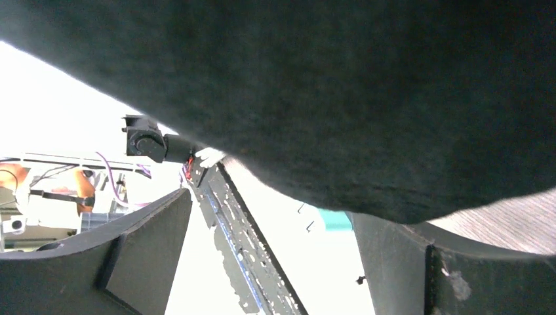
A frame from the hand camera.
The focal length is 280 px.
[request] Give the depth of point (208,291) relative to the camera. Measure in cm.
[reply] 51.0 cm
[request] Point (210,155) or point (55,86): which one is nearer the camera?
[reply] Point (210,155)
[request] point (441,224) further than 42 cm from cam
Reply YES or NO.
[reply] NO
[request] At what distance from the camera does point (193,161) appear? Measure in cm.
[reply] 63.0 cm
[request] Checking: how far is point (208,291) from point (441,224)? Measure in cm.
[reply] 42.6 cm
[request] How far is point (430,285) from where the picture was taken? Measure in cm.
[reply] 7.4 cm
